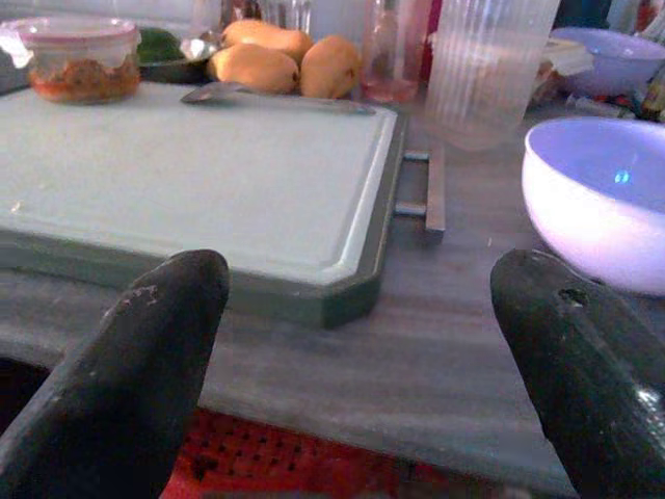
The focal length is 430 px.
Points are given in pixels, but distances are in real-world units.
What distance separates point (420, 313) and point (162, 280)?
138 mm

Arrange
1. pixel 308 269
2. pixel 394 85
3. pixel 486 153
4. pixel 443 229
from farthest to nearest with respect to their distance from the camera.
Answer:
pixel 394 85
pixel 486 153
pixel 443 229
pixel 308 269

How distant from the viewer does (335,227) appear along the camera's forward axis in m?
0.215

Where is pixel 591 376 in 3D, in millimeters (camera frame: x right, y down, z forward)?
(39, 19, 64)

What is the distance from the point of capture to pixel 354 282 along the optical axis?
0.178m

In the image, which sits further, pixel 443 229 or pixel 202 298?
pixel 443 229

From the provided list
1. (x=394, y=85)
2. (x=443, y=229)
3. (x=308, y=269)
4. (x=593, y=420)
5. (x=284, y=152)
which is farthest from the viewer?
(x=394, y=85)

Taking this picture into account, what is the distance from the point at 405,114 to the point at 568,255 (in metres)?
0.215

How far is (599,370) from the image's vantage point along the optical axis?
62mm

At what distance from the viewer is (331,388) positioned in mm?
159

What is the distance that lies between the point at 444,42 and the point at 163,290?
0.356m

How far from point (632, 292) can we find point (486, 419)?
0.111 m

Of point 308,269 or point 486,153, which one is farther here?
point 486,153

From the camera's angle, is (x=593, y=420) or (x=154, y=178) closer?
(x=593, y=420)

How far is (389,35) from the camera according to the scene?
0.447 m

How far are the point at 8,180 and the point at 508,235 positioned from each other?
0.952 ft

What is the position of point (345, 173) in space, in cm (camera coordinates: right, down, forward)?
(0.7, -4.9, 26.8)

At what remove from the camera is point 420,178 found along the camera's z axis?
0.991 feet

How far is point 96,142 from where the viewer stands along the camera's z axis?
291mm

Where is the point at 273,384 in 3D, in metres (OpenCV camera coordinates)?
(-0.023, 0.051, 0.160)

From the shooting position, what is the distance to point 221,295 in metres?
0.097

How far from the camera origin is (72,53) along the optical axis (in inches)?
13.38

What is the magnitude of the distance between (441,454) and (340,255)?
9.1 centimetres
